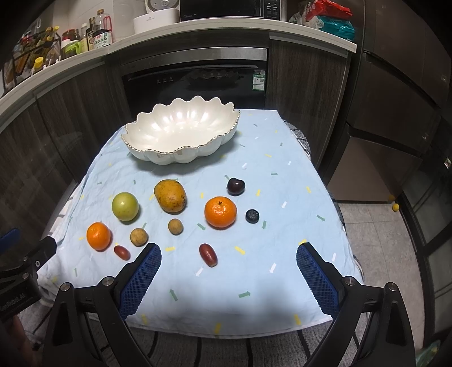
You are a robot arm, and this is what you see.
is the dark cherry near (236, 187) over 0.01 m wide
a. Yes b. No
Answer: a.
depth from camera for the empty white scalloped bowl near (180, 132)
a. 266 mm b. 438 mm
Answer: b.
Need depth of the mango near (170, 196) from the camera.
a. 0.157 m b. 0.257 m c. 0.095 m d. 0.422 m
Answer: b.
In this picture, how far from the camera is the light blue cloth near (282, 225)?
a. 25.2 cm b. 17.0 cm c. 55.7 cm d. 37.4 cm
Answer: a.
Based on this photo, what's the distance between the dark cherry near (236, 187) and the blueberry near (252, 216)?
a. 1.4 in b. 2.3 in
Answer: b.
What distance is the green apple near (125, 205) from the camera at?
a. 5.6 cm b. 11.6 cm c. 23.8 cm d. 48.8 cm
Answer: c.
